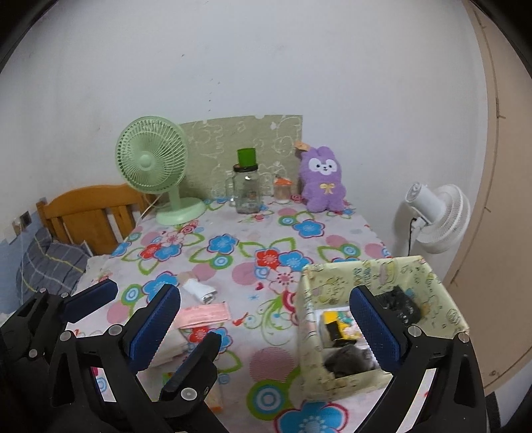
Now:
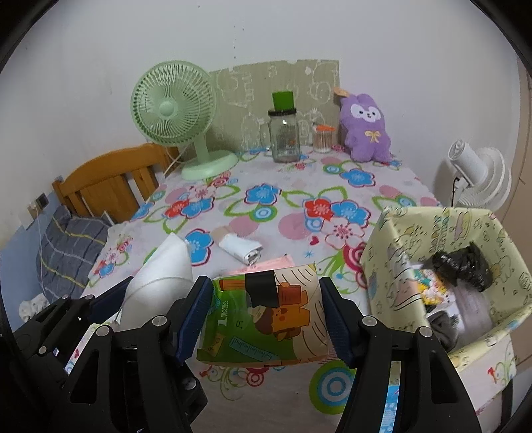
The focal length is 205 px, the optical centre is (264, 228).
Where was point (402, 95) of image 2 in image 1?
[361, 144]
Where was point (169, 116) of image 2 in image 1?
[147, 168]
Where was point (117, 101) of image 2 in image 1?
[103, 138]
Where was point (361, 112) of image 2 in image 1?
[318, 165]
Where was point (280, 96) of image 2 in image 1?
[244, 153]
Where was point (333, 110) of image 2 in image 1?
[294, 163]
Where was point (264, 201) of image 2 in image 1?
[223, 250]
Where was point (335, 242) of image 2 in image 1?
[277, 288]
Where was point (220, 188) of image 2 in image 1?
[188, 235]
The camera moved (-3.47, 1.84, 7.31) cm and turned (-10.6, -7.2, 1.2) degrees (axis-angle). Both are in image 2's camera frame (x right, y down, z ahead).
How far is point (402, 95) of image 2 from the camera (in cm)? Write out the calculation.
Same point in image 1: (361, 144)
Lens distortion: too large to triangulate
Depth ~ 44.6 cm
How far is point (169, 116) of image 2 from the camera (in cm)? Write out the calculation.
Same point in image 1: (147, 168)
Lens distortion: too large to triangulate
Depth ~ 36.7 cm
